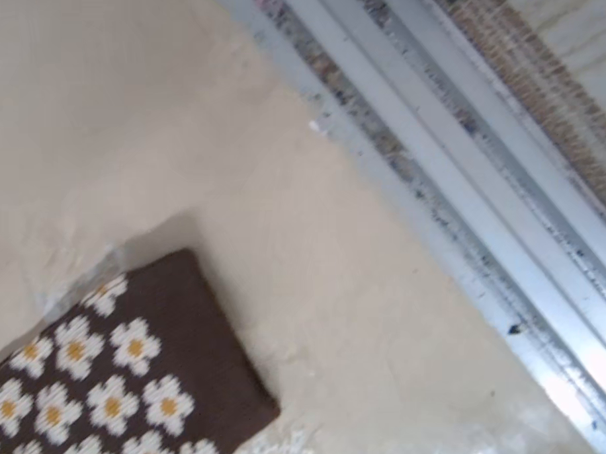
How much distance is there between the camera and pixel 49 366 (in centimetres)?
15.8

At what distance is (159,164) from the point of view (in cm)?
16.5

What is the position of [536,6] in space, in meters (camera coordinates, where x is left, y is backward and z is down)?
(-0.072, -0.169, -0.066)

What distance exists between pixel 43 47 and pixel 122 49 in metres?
0.03

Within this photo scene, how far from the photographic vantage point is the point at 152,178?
0.542ft

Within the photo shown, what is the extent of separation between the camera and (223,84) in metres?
0.17

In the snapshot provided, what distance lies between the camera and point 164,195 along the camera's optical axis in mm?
166

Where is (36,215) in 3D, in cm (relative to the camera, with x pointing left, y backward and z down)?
(10.8, -16.1, -0.5)

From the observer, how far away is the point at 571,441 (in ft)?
0.58

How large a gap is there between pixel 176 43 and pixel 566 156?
5.90 inches

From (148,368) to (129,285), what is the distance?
0.105ft

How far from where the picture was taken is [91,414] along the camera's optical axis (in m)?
0.16

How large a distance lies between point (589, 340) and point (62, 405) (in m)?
0.20

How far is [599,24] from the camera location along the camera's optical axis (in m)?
0.16

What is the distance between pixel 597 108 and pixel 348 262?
3.74 inches

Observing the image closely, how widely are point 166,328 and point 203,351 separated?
1.6cm

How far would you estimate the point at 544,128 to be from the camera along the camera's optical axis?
0.19m

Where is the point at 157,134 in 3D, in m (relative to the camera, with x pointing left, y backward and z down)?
(0.057, -0.165, -0.033)
